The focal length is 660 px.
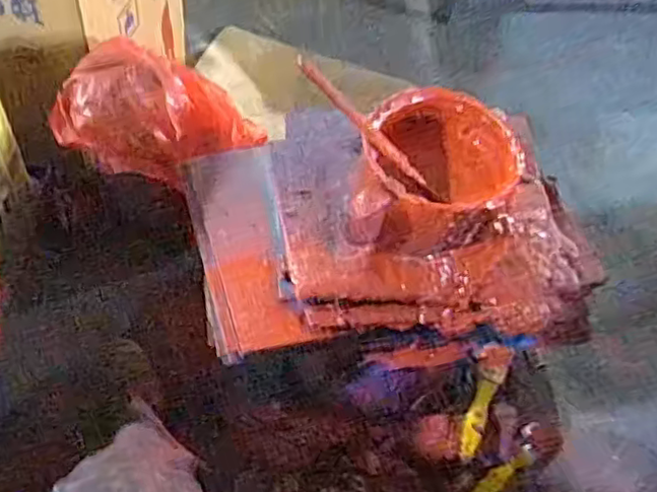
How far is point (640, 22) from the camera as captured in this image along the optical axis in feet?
4.356

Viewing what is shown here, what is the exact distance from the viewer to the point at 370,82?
3.911ft

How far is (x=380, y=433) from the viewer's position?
2.694 feet

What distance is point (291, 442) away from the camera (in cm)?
82.6

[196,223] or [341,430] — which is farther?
[341,430]

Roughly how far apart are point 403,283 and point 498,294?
0.087 m

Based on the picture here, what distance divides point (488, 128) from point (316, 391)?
376 millimetres

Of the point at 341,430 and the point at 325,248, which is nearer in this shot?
the point at 325,248

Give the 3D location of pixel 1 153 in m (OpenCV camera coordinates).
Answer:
(-0.397, -0.112, 0.747)

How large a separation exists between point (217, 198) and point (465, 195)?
9.84 inches

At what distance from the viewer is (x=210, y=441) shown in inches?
32.63

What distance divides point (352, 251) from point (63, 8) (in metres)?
0.486

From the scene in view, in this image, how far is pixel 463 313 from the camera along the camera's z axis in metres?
0.659

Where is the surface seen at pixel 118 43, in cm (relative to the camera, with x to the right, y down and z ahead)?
(-26.9, -25.4, 81.5)

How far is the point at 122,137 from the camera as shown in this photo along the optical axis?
803 mm

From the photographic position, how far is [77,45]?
0.840 metres

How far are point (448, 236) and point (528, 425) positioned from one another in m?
0.394

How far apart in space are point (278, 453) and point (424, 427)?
18.5 cm

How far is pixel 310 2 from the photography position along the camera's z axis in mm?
1316

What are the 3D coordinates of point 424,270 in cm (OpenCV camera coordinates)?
(8.4, 2.5, 64.5)
